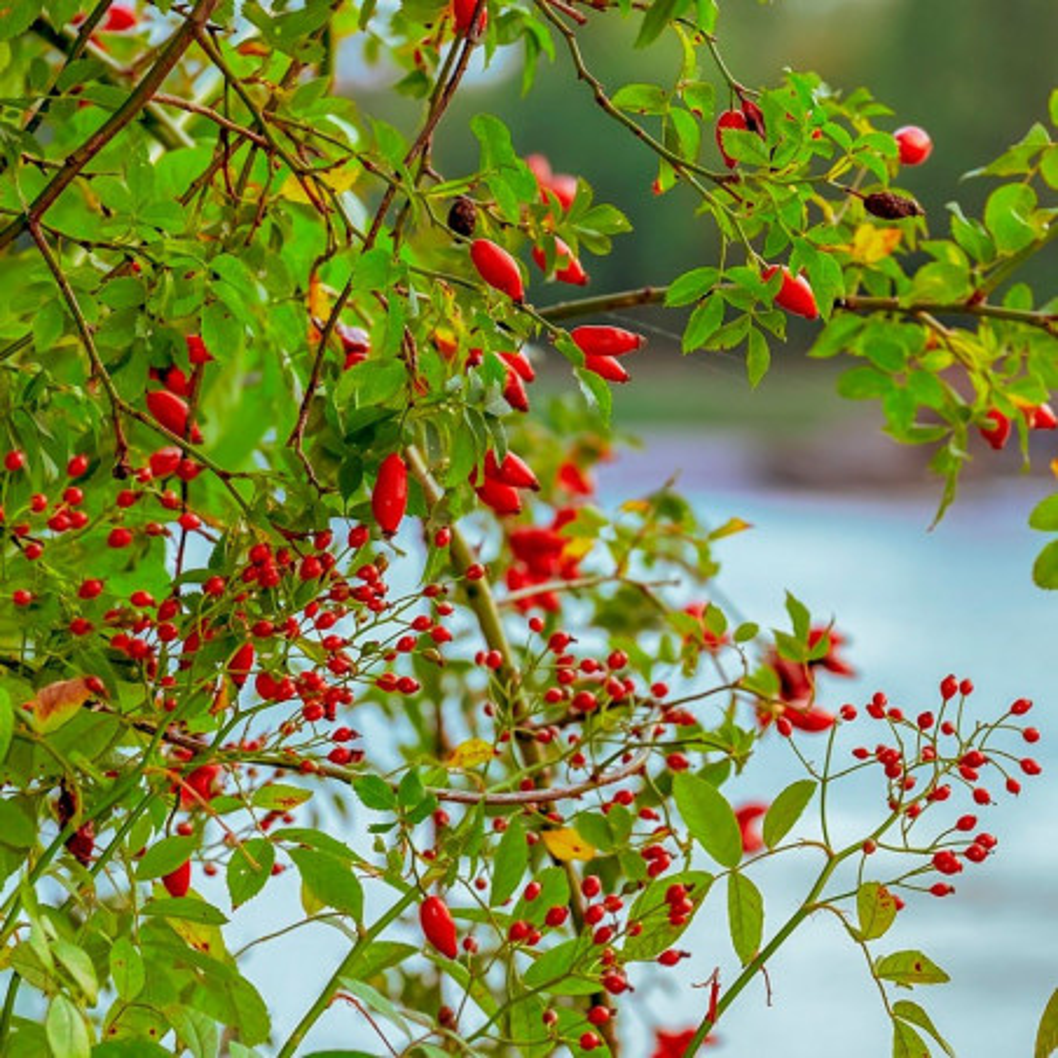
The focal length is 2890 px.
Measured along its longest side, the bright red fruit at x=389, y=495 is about 21 mm.
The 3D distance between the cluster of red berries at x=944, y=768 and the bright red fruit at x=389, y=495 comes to 171 mm.
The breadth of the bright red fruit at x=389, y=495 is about 8 mm.
